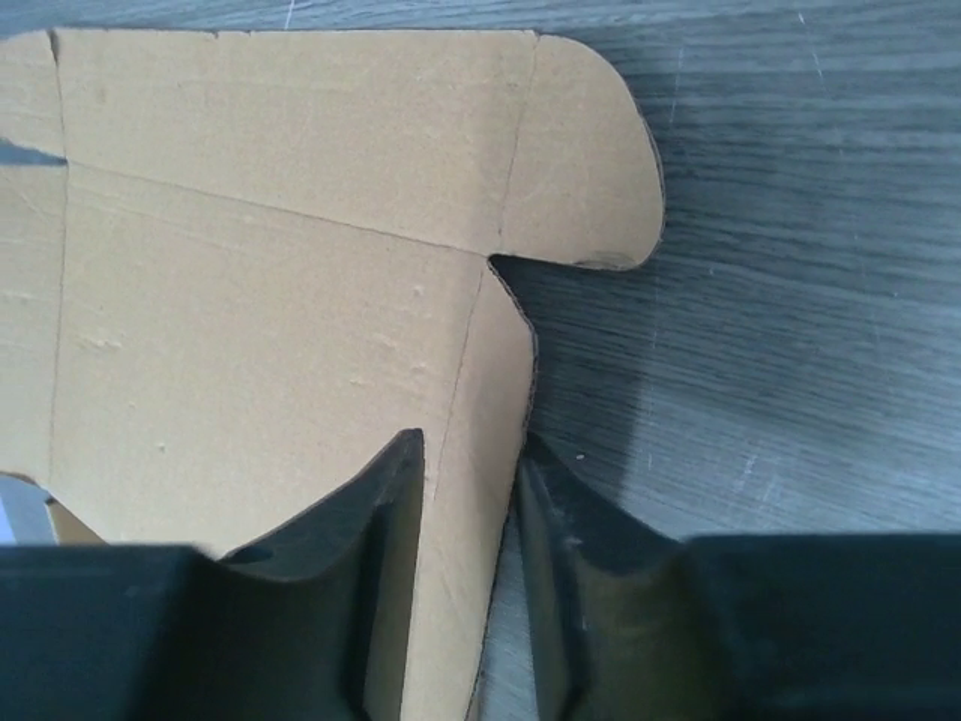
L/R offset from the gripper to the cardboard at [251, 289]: 8.4 cm left
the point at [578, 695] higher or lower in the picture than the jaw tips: lower
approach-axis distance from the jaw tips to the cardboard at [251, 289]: 8.9 cm
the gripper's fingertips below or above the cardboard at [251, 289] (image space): below
